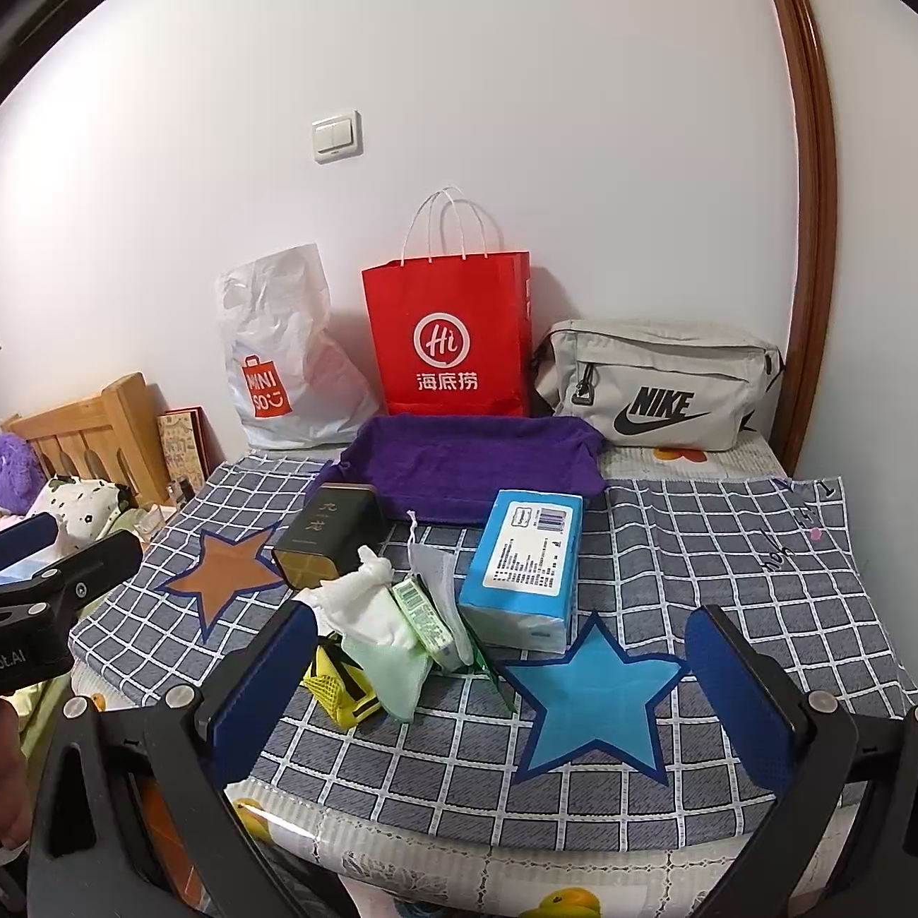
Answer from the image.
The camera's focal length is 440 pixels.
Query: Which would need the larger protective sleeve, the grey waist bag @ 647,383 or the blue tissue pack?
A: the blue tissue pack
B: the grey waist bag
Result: B
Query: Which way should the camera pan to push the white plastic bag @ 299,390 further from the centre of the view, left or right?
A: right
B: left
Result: A
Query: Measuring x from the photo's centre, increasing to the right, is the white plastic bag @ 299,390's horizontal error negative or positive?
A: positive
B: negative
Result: B
